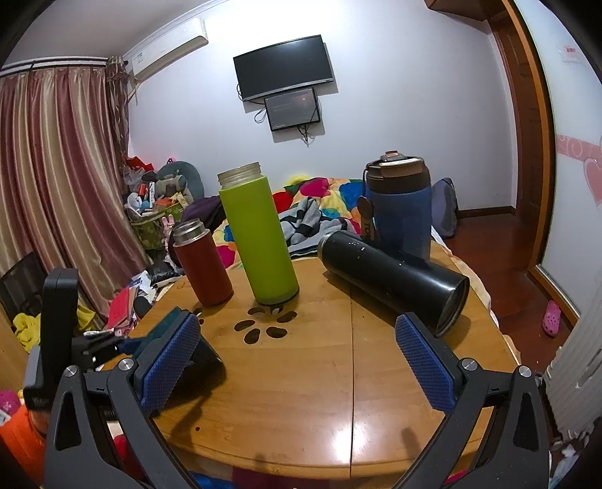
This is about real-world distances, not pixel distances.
how far is it point 274,235 to point 385,87
1.874m
What is the direct line distance between point 406,300 and point 237,124?
2.001m
Is point 406,300 located more distant from the camera compared to point 385,87?
No
What's the z-distance of point 270,321 from the camera?
0.281m
